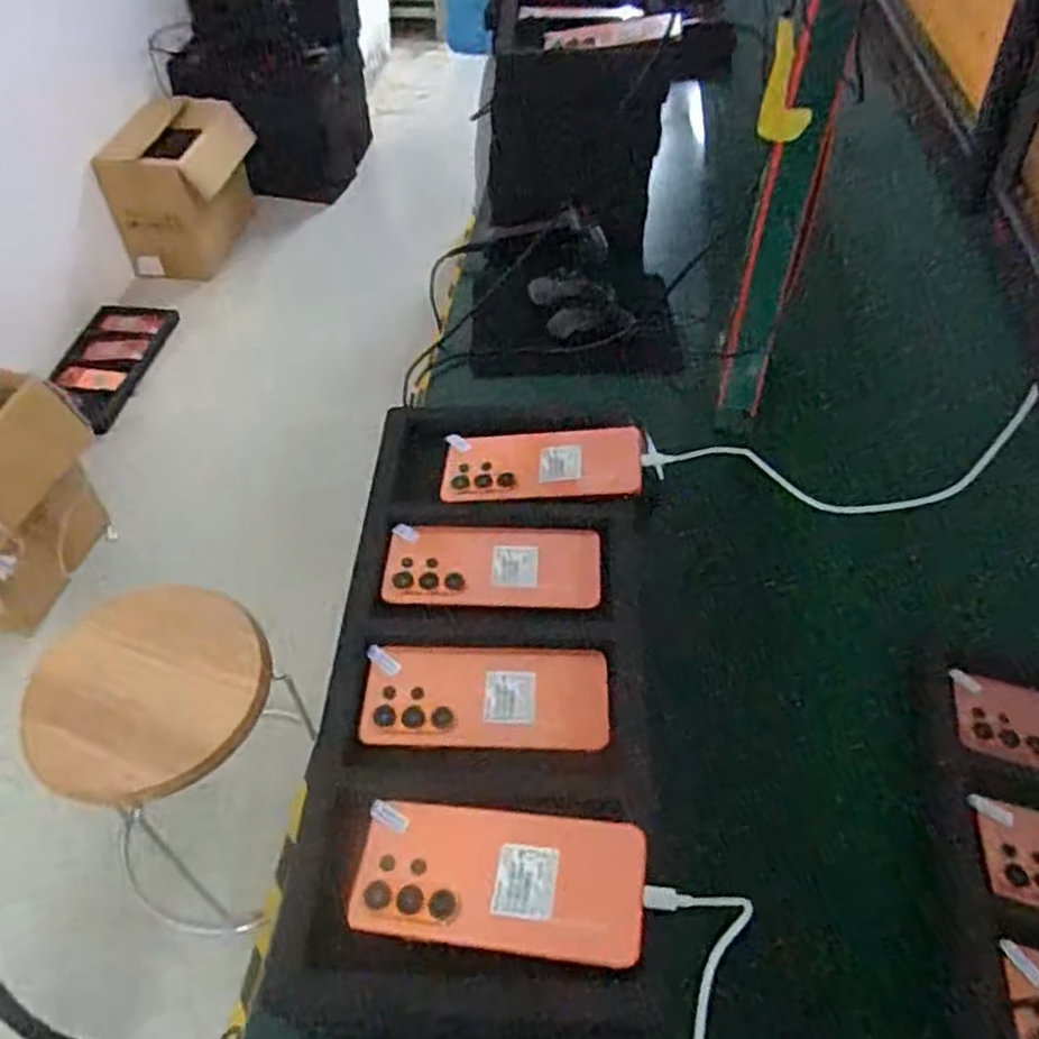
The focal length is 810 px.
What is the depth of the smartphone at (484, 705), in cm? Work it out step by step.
Edge pixels: (362, 697), (609, 704)
True size parallel to the image plane ≈ 17.3 cm
Size in pixels = √((609 - 362)² + (704 - 697)²) = 247 px
Depth = focal length · true size / size in pixels = 810 · 17.3 / 247 = 56.7 cm
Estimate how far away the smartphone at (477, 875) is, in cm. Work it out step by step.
Edge pixels: (357, 865), (642, 902)
True size parallel to the image plane ≈ 17.0 cm
Size in pixels = √((642 - 357)² + (902 - 865)²) = 287 px
Depth = focal length · true size / size in pixels = 810 · 17.0 / 287 = 48.0 cm
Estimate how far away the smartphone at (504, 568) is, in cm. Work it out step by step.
Edge pixels: (385, 565), (601, 571)
True size parallel to the image plane ≈ 17.0 cm
Size in pixels = √((601 - 385)² + (571 - 565)²) = 216 px
Depth = focal length · true size / size in pixels = 810 · 17.0 / 216 = 63.8 cm
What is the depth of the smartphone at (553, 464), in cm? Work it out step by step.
Edge pixels: (442, 472), (642, 460)
True size parallel to the image plane ≈ 17.2 cm
Size in pixels = √((642 - 442)² + (472 - 460)²) = 200 px
Depth = focal length · true size / size in pixels = 810 · 17.2 / 200 = 69.7 cm
